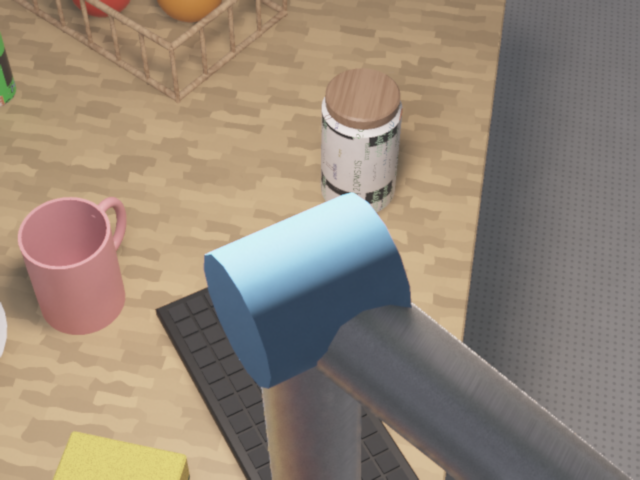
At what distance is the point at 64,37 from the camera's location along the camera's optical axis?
131.2cm

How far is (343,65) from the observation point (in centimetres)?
128.7

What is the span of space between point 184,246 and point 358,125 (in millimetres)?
224

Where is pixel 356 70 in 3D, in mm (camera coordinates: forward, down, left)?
(1076, -165, -35)

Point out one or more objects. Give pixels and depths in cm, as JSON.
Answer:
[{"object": "mug", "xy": [71, 241], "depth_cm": 107.0}]

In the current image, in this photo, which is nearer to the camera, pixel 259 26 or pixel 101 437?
pixel 101 437

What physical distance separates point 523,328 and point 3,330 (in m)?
0.997

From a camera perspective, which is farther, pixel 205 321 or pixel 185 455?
pixel 205 321

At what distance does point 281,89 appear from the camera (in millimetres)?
1263

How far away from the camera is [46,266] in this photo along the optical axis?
3.199ft

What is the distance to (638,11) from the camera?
90.17 inches

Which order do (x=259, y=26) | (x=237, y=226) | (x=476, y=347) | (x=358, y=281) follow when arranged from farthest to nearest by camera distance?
(x=476, y=347), (x=259, y=26), (x=237, y=226), (x=358, y=281)

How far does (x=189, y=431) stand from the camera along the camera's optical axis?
0.997 metres

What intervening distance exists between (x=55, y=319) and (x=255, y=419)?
0.218 meters

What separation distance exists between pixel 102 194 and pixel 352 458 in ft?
2.188

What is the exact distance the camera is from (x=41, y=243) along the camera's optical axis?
41.17 inches

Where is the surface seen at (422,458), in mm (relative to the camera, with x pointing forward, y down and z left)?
(982, 194, -91)

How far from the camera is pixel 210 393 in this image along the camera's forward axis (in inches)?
39.55
